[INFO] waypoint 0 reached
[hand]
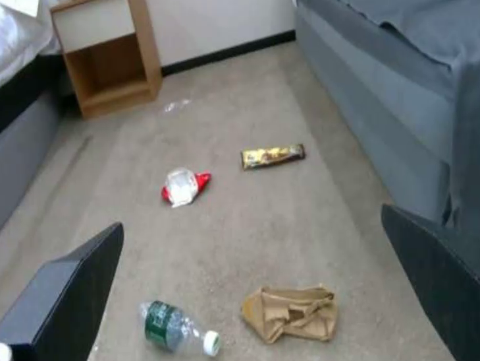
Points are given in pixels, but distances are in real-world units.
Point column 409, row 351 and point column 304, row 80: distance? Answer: Roughly 108.9 centimetres in a straight line.
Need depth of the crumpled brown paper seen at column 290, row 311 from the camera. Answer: About 60.0 centimetres.
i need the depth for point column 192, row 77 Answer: Somewhere near 185.9 centimetres.
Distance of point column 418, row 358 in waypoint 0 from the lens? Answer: Its depth is about 53.6 centimetres.
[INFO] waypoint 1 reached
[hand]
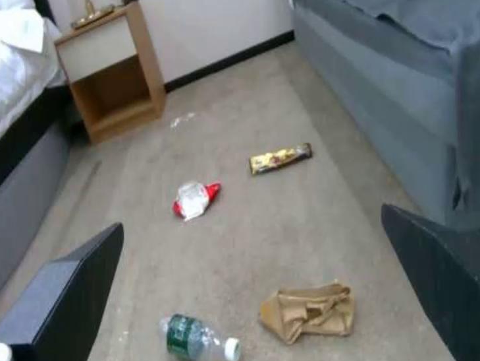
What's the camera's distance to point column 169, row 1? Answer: Around 184.1 centimetres.
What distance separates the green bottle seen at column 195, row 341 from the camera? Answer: Looks like 62.2 centimetres.
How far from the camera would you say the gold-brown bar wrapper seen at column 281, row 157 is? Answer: 105.8 centimetres from the camera.
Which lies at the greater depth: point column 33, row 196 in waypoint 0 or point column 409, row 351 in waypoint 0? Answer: Point column 33, row 196 in waypoint 0 is further.
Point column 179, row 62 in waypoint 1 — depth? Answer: Roughly 196.4 centimetres.
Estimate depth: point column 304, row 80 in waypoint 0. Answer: That's 148.6 centimetres.
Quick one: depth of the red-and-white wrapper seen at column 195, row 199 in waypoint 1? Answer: Estimated at 101.2 centimetres.
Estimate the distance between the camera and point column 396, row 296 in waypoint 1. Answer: The depth is 61.9 centimetres.
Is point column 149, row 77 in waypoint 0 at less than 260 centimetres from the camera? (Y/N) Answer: Y
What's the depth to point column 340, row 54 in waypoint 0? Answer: Roughly 98.9 centimetres from the viewpoint.
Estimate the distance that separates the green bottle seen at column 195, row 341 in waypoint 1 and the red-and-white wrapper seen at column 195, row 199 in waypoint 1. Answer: 43.7 centimetres or so.
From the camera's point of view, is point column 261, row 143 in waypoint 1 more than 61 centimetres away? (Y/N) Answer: Y
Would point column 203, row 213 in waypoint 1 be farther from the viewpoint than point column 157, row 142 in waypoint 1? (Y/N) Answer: N
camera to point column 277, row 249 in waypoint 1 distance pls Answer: I'd estimate 80.0 centimetres.
